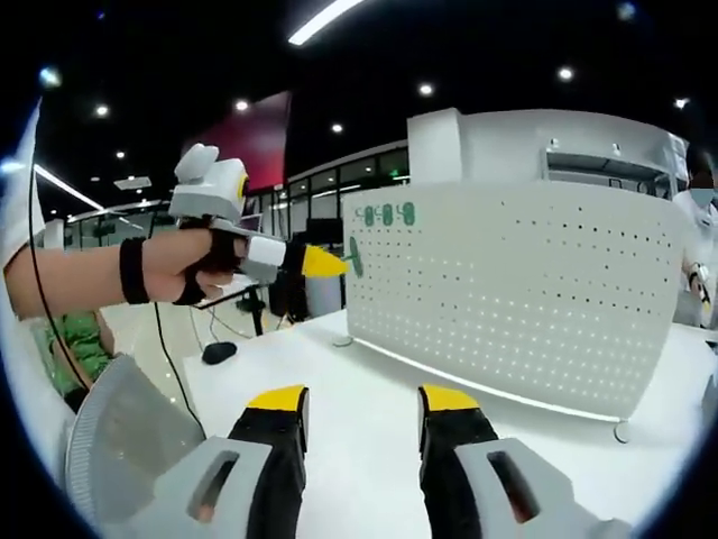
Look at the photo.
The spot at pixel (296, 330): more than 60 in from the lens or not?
No

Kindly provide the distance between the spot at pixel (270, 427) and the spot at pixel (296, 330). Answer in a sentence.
A straight line from the spot at pixel (270, 427) to the spot at pixel (296, 330) would be 25.1 in long.

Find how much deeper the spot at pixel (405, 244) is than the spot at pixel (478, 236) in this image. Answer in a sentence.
Compared with the spot at pixel (478, 236), the spot at pixel (405, 244) is farther from the lens by 4.2 in.

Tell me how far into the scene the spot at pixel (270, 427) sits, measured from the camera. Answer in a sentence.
In camera coordinates, the spot at pixel (270, 427) has a depth of 2.6 in.

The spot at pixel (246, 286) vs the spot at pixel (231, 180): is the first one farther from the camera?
Yes

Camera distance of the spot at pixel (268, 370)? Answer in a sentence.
From the viewpoint of this photo, the spot at pixel (268, 370) is 18.3 in away.

